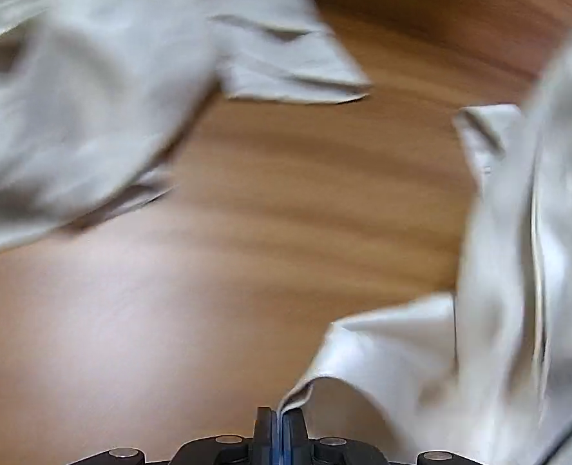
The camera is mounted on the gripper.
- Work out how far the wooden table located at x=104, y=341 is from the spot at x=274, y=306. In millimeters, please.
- about 80 mm
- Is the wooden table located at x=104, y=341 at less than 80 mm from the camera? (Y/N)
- N
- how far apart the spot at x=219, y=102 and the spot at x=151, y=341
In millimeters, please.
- about 152 mm
